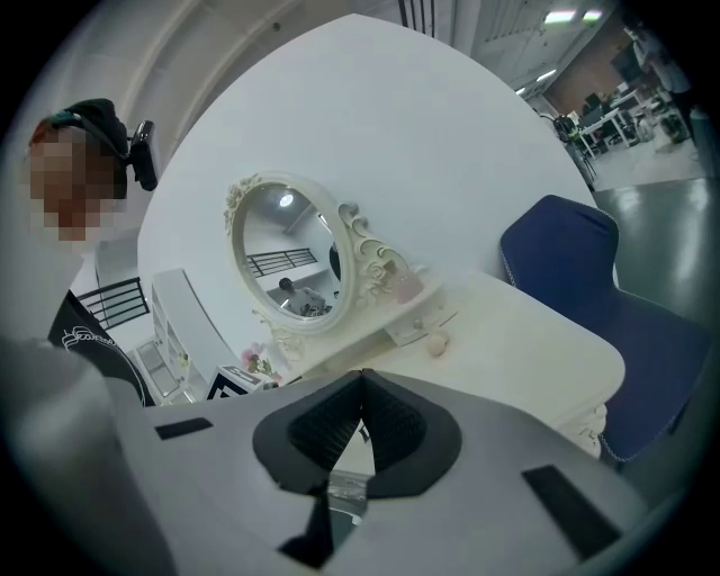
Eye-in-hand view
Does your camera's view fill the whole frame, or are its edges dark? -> The edges are dark, with the corners blacked out around a round, fisheye-style view.
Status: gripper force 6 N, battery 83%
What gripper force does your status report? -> 6 N
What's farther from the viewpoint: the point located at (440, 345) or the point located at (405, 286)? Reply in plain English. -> The point located at (405, 286) is further away.
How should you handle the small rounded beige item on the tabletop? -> Close the jaws around it slowly and gently, as it may be soft or roll away.
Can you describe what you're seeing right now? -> I see my gripper's dark jaws in front of a cream dressing table with an ornate oval mirror, with a navy chair to the right, a person with a blurred face to the left, and an office-like space in the background.
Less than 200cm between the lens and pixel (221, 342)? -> Yes
